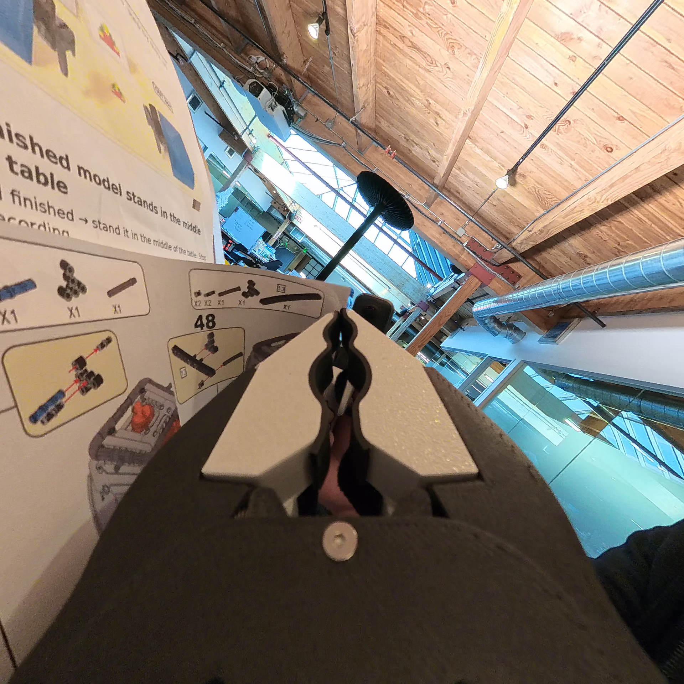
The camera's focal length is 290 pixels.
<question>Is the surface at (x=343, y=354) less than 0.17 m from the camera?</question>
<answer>No</answer>
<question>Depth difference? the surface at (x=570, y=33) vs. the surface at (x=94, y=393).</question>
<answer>1.66 m</answer>
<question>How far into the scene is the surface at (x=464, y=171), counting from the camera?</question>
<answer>3.39 m</answer>
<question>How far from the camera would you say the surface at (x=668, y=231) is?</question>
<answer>2.29 m</answer>
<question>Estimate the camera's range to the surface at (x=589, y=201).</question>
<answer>2.24 m</answer>
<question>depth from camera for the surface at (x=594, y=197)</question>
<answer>2.18 m</answer>
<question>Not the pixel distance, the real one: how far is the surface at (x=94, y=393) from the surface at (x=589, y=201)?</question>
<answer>3.14 m</answer>
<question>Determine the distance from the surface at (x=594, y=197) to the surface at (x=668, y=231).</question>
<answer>0.73 m</answer>
